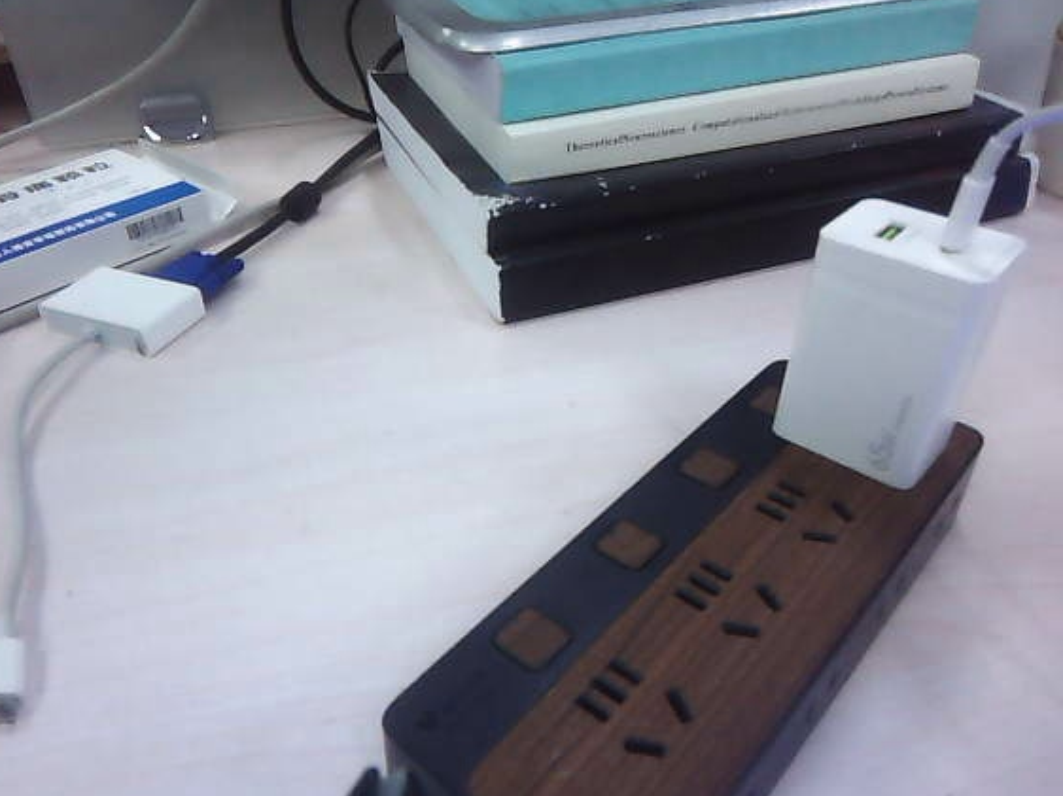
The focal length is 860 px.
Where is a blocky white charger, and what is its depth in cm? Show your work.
Pixel: (893, 345)
Opposite edges: (822, 233), (999, 305)
Size in pixels = sqrt((999 - 822)^2 + (305 - 233)^2) = 191 px
True size: about 4.7 cm
Depth = focal length * true size / size in pixels = 860 * 4.7 / 191 = 21.2 cm
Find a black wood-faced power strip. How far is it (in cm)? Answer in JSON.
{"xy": [704, 647], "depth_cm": 20.8}
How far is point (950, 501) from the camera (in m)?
0.253
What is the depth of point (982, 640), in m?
0.246
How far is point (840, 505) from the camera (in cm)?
24.4
